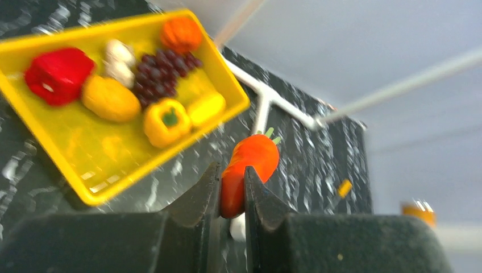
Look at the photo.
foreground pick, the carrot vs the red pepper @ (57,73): The carrot.
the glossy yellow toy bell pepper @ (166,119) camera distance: 0.405 m.
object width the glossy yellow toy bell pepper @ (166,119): 0.076 m.
